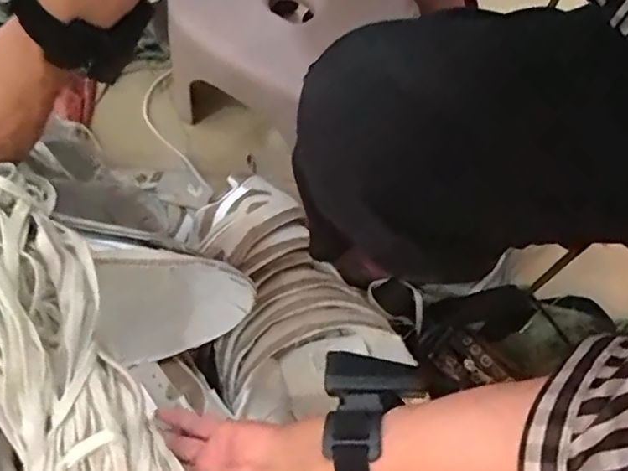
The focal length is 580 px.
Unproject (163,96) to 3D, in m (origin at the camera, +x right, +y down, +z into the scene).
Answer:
(-0.208, -0.191, 0.796)

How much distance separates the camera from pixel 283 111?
0.781 meters

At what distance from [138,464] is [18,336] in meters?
0.122

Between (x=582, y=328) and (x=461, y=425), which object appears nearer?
(x=461, y=425)

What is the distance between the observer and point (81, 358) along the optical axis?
0.382 meters

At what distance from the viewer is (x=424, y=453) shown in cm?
32.1

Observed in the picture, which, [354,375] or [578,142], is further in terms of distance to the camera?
[354,375]

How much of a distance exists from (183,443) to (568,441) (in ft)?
0.919

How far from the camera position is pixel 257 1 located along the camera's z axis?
0.724m

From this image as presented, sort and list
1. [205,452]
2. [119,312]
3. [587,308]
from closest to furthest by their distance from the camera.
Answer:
1. [205,452]
2. [119,312]
3. [587,308]

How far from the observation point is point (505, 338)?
678mm

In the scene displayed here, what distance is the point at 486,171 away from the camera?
0.324m

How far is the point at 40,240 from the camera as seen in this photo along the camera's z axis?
381 mm

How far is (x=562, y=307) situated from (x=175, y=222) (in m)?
0.456

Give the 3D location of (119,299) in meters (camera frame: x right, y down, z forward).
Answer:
(-0.163, 0.054, 0.484)

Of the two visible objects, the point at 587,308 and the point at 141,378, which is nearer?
the point at 141,378

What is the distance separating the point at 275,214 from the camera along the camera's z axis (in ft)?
1.899

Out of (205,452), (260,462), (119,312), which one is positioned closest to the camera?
(260,462)

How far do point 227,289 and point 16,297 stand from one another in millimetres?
199

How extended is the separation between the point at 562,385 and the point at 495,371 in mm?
223

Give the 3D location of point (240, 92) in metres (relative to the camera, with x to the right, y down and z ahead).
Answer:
(-0.101, -0.196, 0.793)

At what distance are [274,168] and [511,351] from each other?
36.7cm

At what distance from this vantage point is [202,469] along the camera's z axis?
0.422 m
